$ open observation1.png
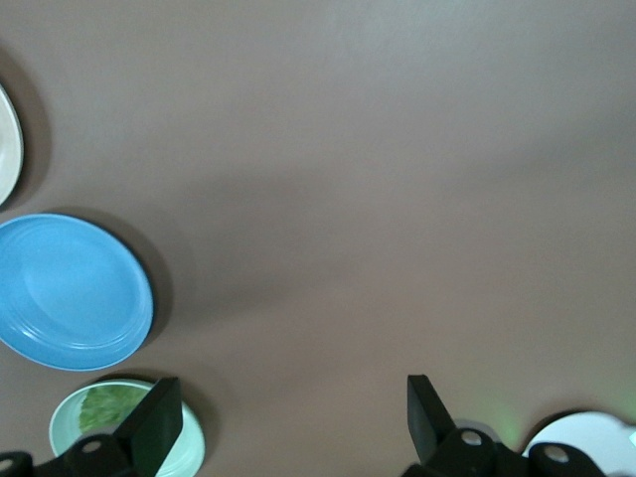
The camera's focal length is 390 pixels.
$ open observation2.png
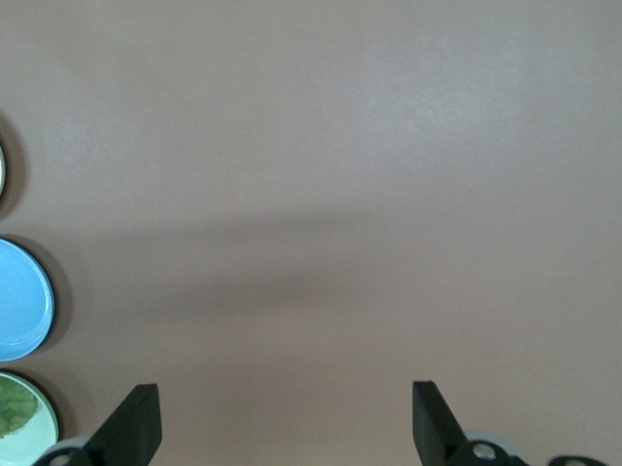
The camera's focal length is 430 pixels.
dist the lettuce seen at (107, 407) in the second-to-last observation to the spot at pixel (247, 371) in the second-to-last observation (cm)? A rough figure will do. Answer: Somewhere around 19 centimeters.
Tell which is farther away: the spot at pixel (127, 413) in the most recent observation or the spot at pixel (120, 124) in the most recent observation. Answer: The spot at pixel (120, 124) in the most recent observation is deeper.
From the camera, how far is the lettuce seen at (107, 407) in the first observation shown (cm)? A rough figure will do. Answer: Its depth is about 50 centimeters.
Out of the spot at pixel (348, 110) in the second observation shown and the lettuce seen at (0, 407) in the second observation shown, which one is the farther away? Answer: The lettuce seen at (0, 407) in the second observation shown, by depth.
